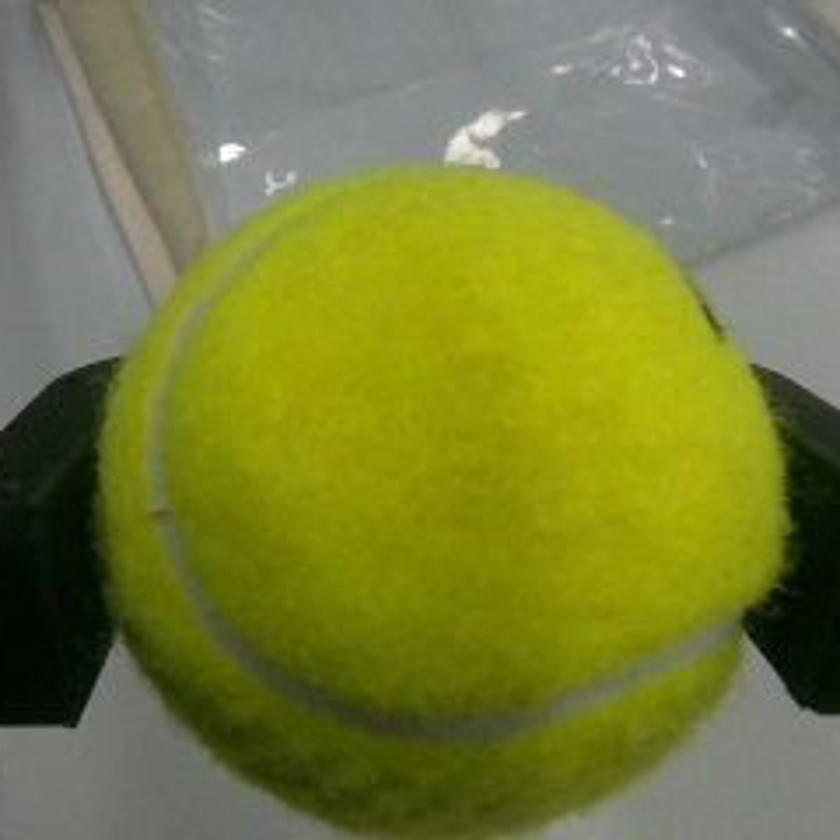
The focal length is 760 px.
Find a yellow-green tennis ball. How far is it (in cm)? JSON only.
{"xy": [439, 488], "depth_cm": 6.5}
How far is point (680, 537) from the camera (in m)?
0.066
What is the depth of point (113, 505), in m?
0.072
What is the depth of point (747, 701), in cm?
18.2
